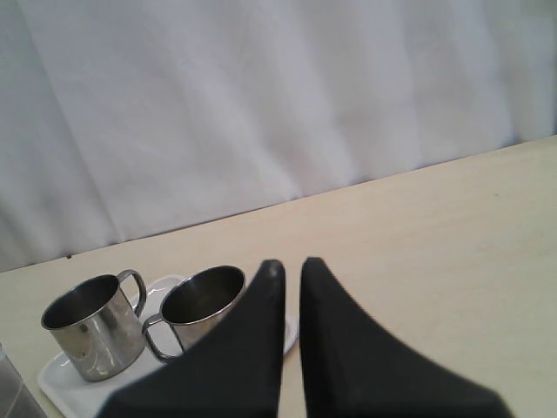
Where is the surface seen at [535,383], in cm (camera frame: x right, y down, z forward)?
(18.8, 13.9, 31.5)

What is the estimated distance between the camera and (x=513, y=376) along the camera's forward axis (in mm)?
326

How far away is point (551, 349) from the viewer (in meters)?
0.336

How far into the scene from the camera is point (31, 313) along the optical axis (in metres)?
0.640

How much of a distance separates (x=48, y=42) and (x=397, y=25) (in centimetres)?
50.7

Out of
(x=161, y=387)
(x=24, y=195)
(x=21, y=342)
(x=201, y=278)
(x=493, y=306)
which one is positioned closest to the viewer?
(x=161, y=387)

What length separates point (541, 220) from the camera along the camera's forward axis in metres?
0.480

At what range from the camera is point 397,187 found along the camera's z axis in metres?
0.649

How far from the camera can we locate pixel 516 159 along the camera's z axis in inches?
24.39

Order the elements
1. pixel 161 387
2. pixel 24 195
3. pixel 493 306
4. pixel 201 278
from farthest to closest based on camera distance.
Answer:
pixel 24 195
pixel 201 278
pixel 493 306
pixel 161 387

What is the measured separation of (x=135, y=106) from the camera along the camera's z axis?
2.201 feet

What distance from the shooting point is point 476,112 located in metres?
0.652

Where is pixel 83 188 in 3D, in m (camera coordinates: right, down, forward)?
(-0.331, -0.007, 0.734)

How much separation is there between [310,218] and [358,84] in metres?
0.212

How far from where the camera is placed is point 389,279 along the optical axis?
46.5 centimetres

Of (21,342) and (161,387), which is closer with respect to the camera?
(161,387)

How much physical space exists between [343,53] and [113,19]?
334mm

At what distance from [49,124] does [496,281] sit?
2.187ft

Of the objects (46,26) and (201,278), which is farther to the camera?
(46,26)

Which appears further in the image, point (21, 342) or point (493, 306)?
point (21, 342)

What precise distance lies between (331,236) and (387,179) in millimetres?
165

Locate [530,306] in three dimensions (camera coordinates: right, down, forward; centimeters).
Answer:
(22.1, 10.0, 38.0)

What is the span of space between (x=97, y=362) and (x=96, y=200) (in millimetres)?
369
